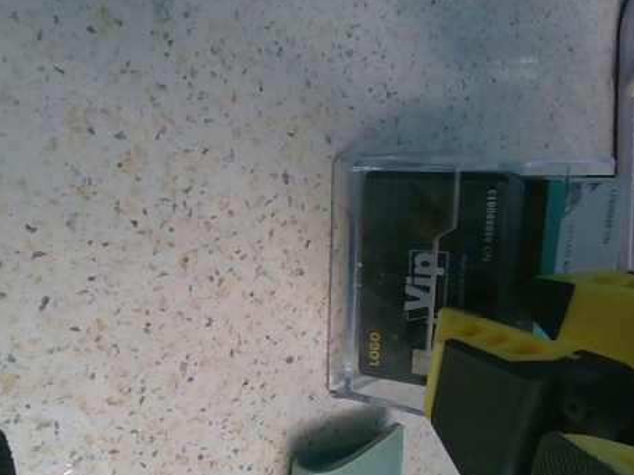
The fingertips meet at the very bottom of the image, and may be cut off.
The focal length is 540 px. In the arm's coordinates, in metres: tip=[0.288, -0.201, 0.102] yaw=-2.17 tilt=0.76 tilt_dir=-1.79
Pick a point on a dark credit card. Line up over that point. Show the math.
Dark credit card: pixel (428, 261)
Going straight down, the gripper lands at: (68, 327)
Error right in the picture ≈ 0.130 m
Error up in the picture ≈ 0.008 m
Picture right, in the arm's axes = (cos(yaw), sin(yaw)) = (cos(-2.17), sin(-2.17)) = (-0.564, -0.826)
Picture up, in the arm's axes = (-sin(yaw), cos(yaw)) = (0.826, -0.564)
Move = error right × picture right + error up × picture up = 0.130 × (-0.564, -0.826) + 0.008 × (0.826, -0.564) = (-0.067, -0.112) m
Goal = tip + move = (0.288, -0.201) + (-0.067, -0.112) = (0.221, -0.313) m
Distance to move = √((-0.067)² + (-0.112)²) = 0.131 m
Already lined up (within 0.02 m)? 0.131 ≥ 0.02, so no
